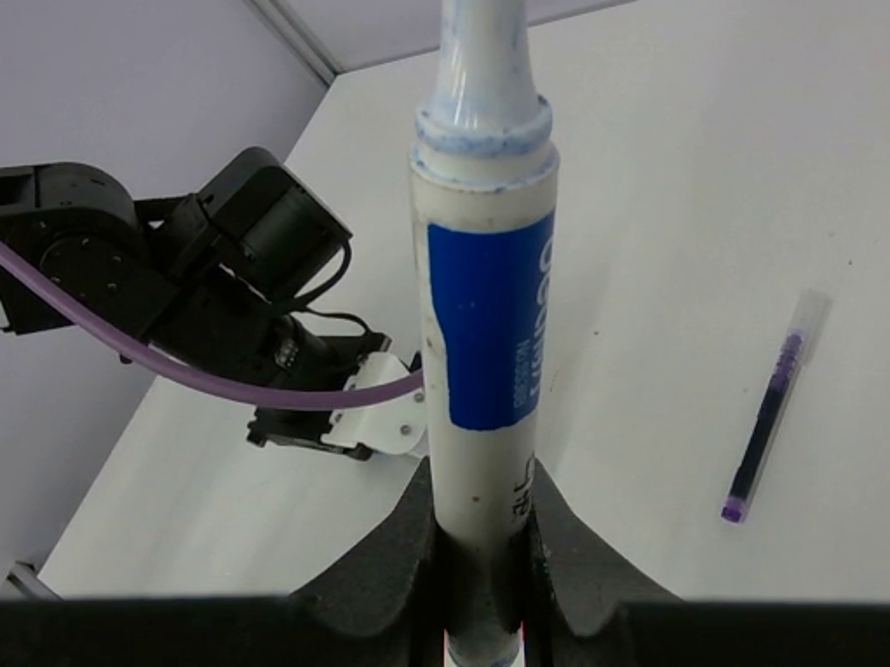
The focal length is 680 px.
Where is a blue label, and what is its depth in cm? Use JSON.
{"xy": [490, 277], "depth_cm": 6.7}
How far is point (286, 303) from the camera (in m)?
0.37
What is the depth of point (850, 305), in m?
0.38
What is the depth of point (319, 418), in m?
0.41
